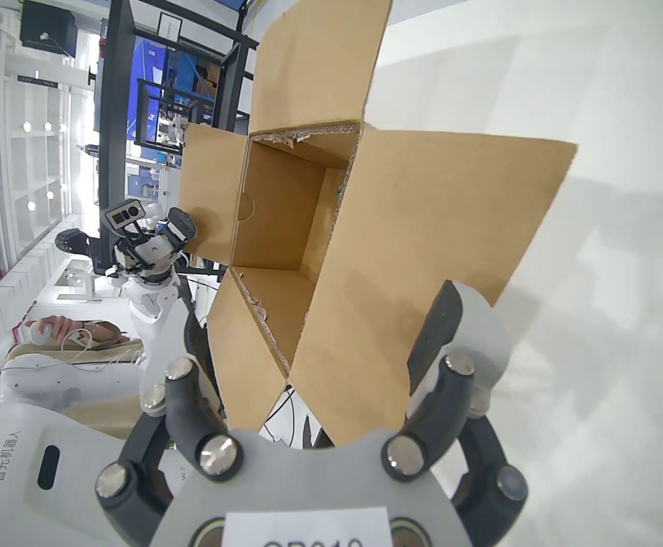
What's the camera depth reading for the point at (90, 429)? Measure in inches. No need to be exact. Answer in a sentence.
The distance from the camera to the point at (90, 429) comes out to 16 inches.

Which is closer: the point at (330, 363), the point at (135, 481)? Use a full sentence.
Of the point at (330, 363) and the point at (135, 481), the one in front from the camera's view is the point at (135, 481).

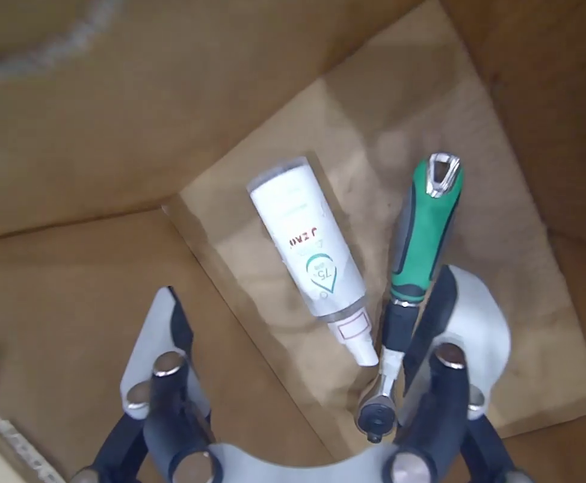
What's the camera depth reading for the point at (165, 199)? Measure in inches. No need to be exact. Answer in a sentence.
The distance from the camera to the point at (165, 199) comes out to 9 inches.

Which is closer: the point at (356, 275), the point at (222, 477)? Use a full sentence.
Of the point at (356, 275) and the point at (222, 477), the one in front from the camera's view is the point at (222, 477).

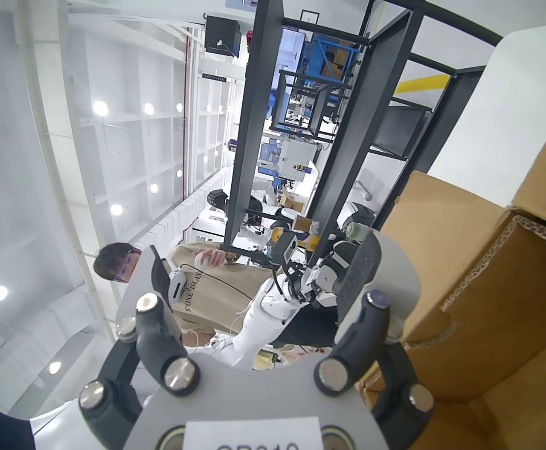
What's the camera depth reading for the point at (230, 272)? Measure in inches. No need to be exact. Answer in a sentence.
The distance from the camera to the point at (230, 272) comes out to 34 inches.

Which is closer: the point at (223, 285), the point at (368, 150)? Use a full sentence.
Of the point at (223, 285) and the point at (368, 150), the one in front from the camera's view is the point at (368, 150).

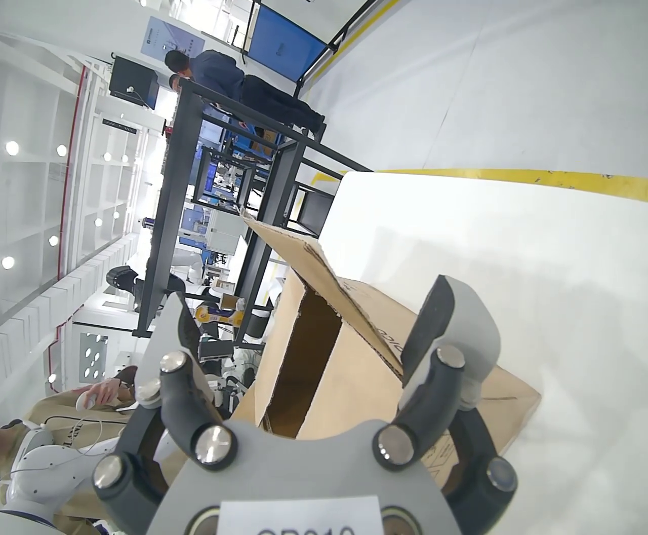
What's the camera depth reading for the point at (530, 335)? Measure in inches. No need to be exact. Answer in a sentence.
The distance from the camera to the point at (530, 335) comes out to 9 inches.

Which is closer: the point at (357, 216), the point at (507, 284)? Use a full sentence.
Of the point at (357, 216) and the point at (507, 284), the one in front from the camera's view is the point at (507, 284).

